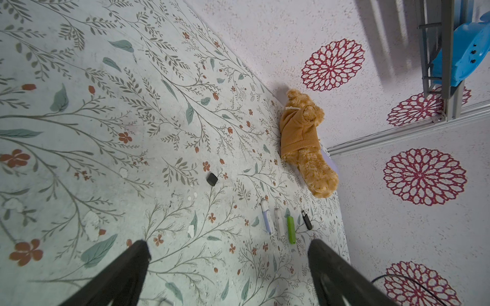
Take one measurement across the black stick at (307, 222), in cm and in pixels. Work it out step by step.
Actual size: about 5.8 cm
Endpoints: (302, 210), (310, 229)
Size in the image = sqrt((310 - 302)^2 + (229 - 210)^2) = 21 px
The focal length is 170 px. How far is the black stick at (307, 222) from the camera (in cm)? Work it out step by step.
Depth = focal length * actual size / size in the image = 170 * 5.8 / 21 = 47.0 cm
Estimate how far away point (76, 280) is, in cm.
15.7
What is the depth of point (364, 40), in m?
0.45
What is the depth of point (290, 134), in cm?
47.9
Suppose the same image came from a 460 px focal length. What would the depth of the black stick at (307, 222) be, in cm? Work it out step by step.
Depth = focal length * actual size / size in the image = 460 * 5.8 / 21 = 127.0 cm
